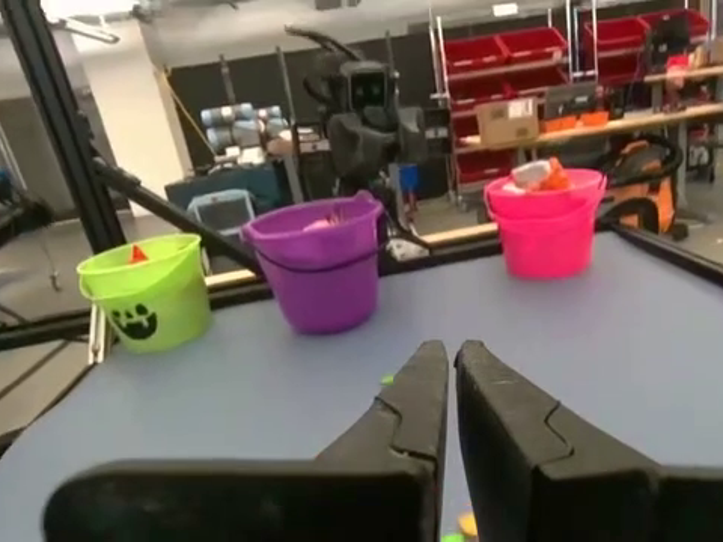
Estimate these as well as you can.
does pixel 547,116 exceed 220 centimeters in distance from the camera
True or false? True.
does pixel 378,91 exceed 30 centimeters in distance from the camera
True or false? True.
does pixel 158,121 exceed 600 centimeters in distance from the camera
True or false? False.
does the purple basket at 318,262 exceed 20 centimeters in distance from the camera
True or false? True.
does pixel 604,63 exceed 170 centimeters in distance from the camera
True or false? True.
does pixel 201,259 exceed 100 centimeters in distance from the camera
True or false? False.
